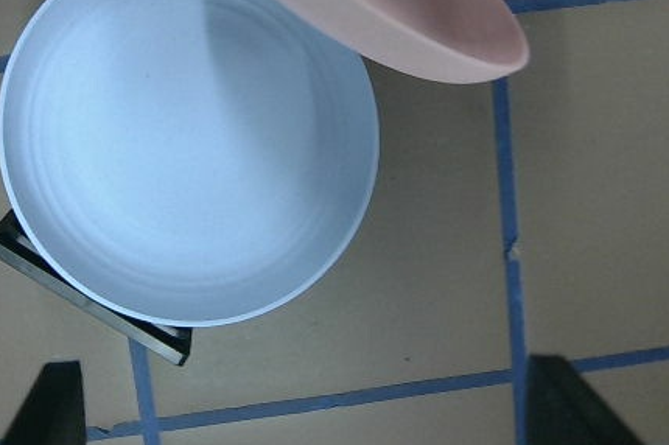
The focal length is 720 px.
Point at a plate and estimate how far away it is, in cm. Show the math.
Location: (187, 137)
Endpoints: (26, 28), (335, 260)
Size in the image = sqrt((335 - 26)**2 + (260 - 28)**2) = 386 px
Actual size ~ 19.9 cm
Distance from the camera = focal length * actual size / size in the image = 720 * 19.9 / 386 = 37.1 cm
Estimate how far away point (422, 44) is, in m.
0.247
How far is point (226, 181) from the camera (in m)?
0.411
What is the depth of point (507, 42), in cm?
32.8
